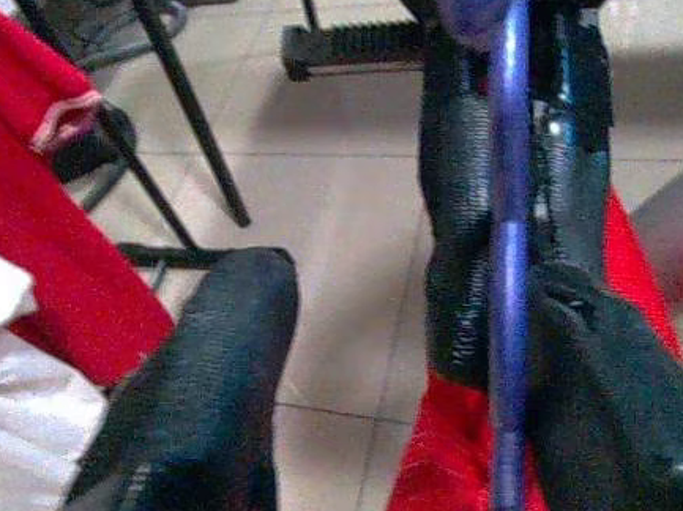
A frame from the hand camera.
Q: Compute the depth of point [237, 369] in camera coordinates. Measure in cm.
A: 6.9 centimetres.
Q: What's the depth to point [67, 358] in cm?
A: 82.7 centimetres.
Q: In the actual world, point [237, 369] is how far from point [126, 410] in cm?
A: 1.2 centimetres.
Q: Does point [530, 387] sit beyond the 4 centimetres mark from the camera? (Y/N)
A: Y.
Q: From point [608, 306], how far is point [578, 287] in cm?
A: 0.5 centimetres.
